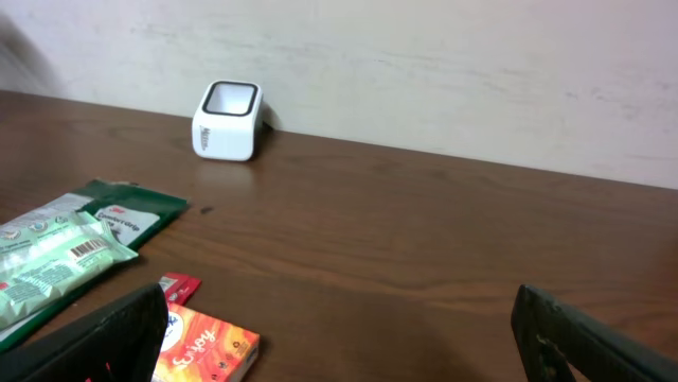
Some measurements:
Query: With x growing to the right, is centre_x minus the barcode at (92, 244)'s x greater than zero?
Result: Yes
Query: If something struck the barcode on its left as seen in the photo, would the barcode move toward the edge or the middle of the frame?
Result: The middle
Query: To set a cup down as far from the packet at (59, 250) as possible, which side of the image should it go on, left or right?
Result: Right
